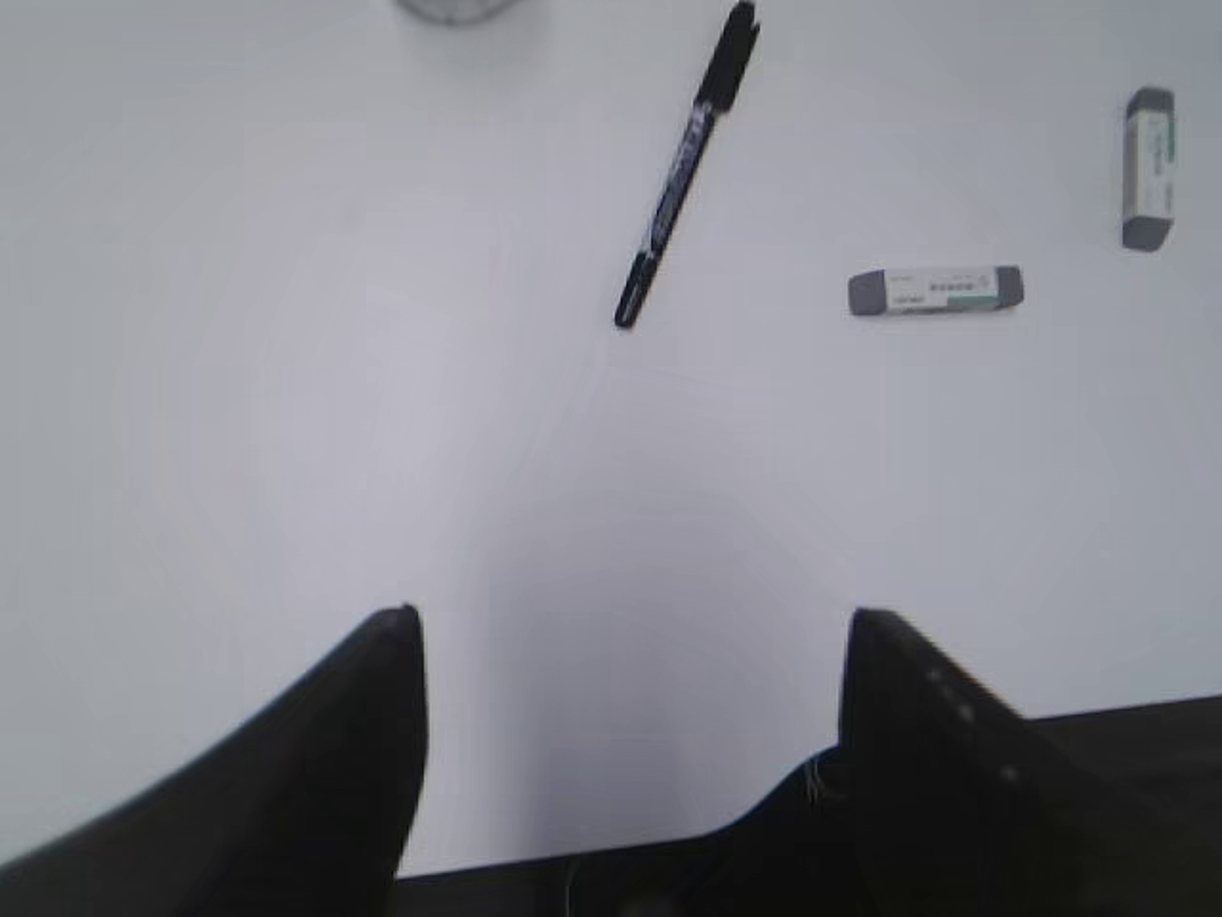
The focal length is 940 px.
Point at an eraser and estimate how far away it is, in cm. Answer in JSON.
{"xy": [923, 291], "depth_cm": 36.0}
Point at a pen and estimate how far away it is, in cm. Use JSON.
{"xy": [718, 86], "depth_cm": 36.7}
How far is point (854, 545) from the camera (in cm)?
35.1
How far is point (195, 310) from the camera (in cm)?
34.2
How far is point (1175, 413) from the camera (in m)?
0.372
